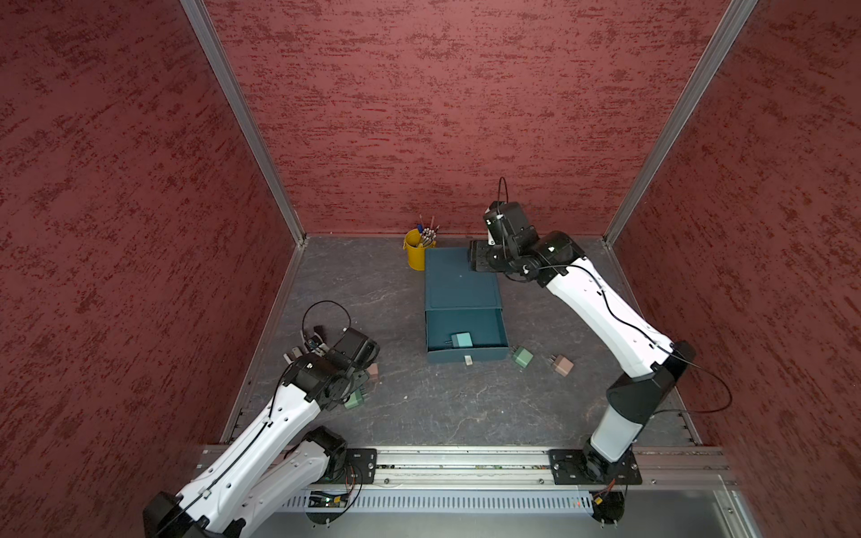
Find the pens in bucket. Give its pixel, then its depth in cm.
(429, 235), 100.4 cm
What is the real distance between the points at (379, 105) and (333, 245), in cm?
54.1
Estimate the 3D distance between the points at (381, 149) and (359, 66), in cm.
22.6
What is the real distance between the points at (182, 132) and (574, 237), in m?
1.22
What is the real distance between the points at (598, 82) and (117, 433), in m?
1.27
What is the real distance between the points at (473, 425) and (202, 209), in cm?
83.8
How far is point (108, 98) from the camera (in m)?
0.55
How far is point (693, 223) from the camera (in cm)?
87.0
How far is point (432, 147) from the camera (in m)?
0.98
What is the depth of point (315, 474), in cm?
61.0
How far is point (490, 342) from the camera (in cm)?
78.4
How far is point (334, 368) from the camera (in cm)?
53.3
